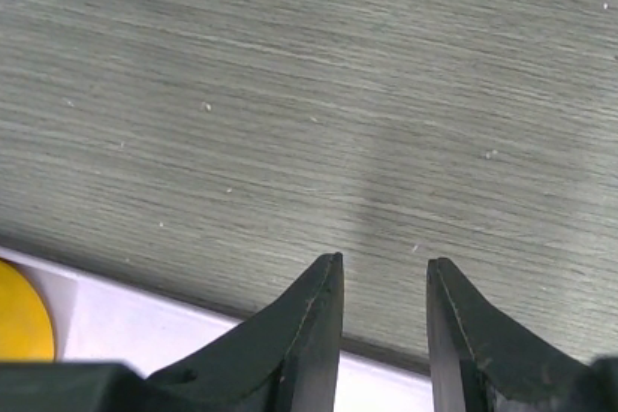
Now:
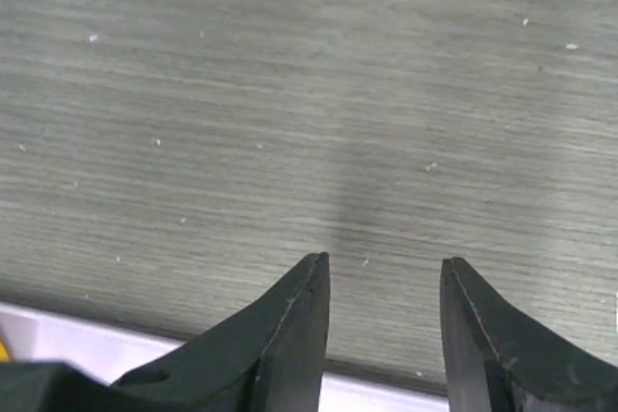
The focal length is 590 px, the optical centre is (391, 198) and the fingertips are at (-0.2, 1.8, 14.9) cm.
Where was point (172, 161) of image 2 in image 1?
[222, 127]
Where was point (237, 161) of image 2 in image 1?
[289, 132]
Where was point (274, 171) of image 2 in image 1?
[327, 146]
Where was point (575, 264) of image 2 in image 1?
out of view
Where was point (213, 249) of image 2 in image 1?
[258, 222]
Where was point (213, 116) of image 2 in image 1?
[267, 83]
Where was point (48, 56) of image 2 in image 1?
[101, 9]
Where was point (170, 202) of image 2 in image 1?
[217, 170]
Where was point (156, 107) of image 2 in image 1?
[208, 70]
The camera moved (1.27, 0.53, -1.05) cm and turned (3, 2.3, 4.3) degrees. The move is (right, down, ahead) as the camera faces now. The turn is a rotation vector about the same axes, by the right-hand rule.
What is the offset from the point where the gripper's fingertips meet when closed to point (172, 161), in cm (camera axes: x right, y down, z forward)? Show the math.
Same point in image 1: (222, 127)
Lens distortion: small
With the camera's turn undone = (222, 127) rotated by (-3, -2.3, -4.3) degrees = (193, 171)
Disparity in x = 193 - 172 = 21 px
Pixels from centre = 193 - 391 = -198 px
Depth = (focal length * move right - pixels from centre * move ahead) / disparity = (590 * 1.27 - (-198) * (-1.05)) / 21 = (749.3 - 207.9) / 21 = 541.4 / 21 = 25.8 cm
Right of the camera = (x - centre x) * depth / focal length = (172 - 391) * 25.8 / 590 = -9.6 cm
Down from the camera = (y - centre y) * depth / focal length = (161 - 198) * 25.8 / 590 = -1.6 cm
Offset = (right, down, depth) - fingertips = (-9.6, -1.6, 25.8) - (-0.2, 1.8, 14.9) = (-9.4, -3.4, 10.9) cm
Is that point where the fingertips would close? no
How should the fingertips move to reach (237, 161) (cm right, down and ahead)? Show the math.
Same point in image 1: (289, 132)
Lens distortion: small
With the camera's turn undone = (289, 132) rotated by (-3, -2.3, -4.3) degrees = (261, 171)
Disparity in x = 261 - 237 = 24 px
Pixels from centre = 261 - 391 = -130 px
Depth = (focal length * move right - pixels from centre * move ahead) / disparity = (590 * 1.27 - (-130) * (-1.05)) / 24 = (749.3 - 136.5) / 24 = 612.8 / 24 = 25.5 cm
Right of the camera = (x - centre x) * depth / focal length = (237 - 391) * 25.5 / 590 = -6.7 cm
Down from the camera = (y - centre y) * depth / focal length = (161 - 198) * 25.5 / 590 = -1.6 cm
Offset = (right, down, depth) - fingertips = (-6.7, -1.6, 25.5) - (-0.2, 1.8, 14.9) = (-6.5, -3.4, 10.6) cm
Is that point where the fingertips would close? no
